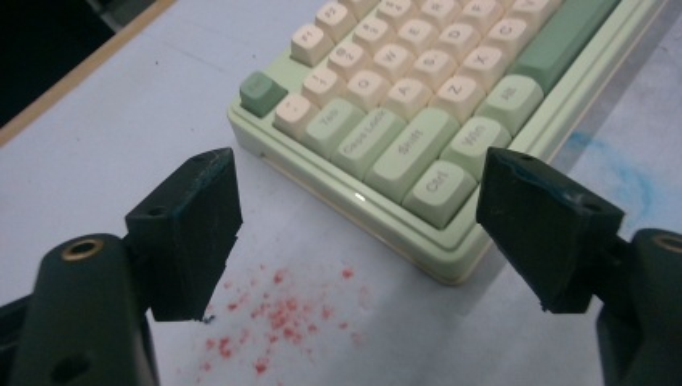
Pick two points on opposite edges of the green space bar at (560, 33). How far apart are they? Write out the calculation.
Physical size: about 1.7 cm
Endpoints: (547, 23), (580, 49)
Size in the image = sqrt((580 - 547)^2 + (49 - 23)^2) = 42 px
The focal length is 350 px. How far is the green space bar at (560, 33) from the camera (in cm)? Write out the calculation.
Distance from the camera = focal length * physical size / size in the image = 350 * 1.7 / 42 = 14.2 cm
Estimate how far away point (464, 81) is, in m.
0.141
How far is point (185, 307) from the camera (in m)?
0.077
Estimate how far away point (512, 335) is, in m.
0.118
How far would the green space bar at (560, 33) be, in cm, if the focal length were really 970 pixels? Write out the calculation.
Distance from the camera = focal length * physical size / size in the image = 970 * 1.7 / 42 = 39.3 cm
